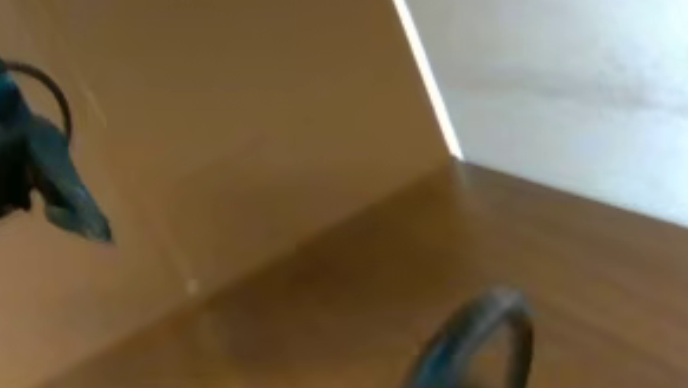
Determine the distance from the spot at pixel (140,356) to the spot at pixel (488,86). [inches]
About 21.3 inches, straight-line.

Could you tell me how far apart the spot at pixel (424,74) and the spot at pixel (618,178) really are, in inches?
Somewhere around 14.6 inches.

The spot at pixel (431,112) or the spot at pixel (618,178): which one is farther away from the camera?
Probably the spot at pixel (431,112).

